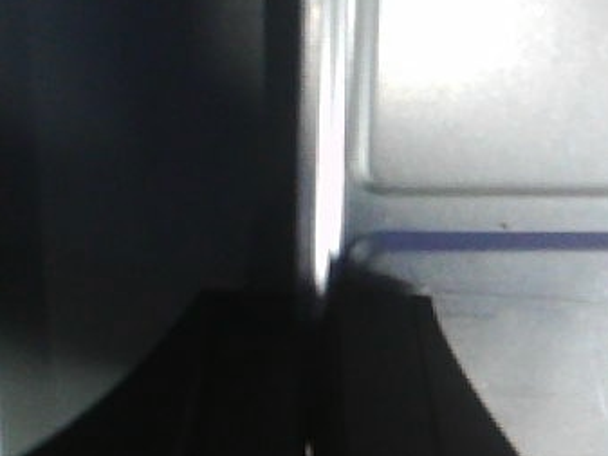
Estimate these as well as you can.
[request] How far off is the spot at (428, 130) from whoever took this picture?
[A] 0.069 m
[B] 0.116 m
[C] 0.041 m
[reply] B
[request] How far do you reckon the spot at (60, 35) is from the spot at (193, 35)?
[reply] 0.017 m
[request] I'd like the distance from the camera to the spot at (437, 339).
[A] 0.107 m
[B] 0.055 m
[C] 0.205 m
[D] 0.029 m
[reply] A
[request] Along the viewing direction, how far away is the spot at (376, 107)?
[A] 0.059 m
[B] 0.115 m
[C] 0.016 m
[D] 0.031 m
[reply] B
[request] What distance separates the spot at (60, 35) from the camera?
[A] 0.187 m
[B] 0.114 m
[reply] B
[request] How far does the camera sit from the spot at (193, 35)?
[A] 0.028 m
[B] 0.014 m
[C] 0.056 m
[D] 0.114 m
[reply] D
